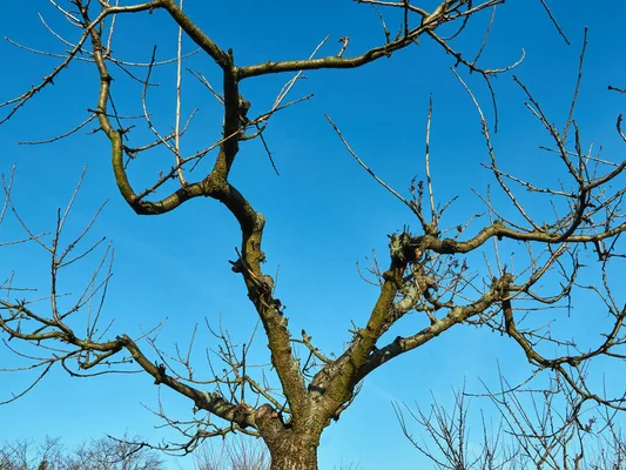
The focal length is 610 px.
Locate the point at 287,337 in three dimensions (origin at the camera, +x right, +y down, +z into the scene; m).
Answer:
(-0.18, 0.71, 4.20)

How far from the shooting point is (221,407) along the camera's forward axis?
14.0ft

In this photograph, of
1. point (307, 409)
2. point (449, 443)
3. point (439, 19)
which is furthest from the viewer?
point (449, 443)

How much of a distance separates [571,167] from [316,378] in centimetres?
208

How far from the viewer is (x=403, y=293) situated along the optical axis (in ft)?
14.4

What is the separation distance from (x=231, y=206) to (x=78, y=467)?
29.5m

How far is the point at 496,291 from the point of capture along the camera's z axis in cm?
468

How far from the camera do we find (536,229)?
4105 millimetres

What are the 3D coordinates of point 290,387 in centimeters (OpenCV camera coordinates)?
(-15, 100, 401)

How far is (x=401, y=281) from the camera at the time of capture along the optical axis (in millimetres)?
4038

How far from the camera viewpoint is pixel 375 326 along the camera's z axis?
3.97 meters

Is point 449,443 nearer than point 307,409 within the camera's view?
No

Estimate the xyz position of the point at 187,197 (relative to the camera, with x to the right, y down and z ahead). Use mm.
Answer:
(-805, -237, 3932)

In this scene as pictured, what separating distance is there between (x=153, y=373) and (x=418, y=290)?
6.32ft

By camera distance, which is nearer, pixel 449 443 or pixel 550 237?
pixel 550 237

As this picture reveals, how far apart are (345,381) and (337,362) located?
148mm

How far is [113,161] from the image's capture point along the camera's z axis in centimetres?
374

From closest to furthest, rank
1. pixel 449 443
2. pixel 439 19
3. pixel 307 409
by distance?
1. pixel 439 19
2. pixel 307 409
3. pixel 449 443

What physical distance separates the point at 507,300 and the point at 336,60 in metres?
2.34

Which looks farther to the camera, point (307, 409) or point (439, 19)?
point (307, 409)

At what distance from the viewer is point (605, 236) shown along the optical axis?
4.05 meters

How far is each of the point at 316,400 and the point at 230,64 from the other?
2.17 metres

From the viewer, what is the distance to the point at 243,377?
409 centimetres
